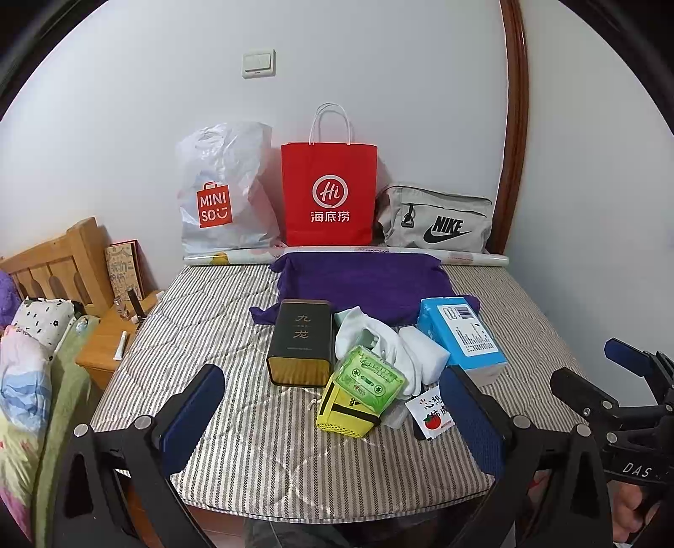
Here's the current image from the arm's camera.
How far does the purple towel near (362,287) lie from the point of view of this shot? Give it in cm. 53.2cm, roughly.
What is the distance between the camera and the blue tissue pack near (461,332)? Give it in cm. Maybe 34.6cm.
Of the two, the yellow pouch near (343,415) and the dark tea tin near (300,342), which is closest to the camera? The yellow pouch is in front.
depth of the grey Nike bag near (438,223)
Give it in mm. I'd say 619mm.
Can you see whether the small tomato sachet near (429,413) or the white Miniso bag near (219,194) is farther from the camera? The white Miniso bag is the farther one.
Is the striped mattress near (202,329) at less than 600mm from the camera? Yes.
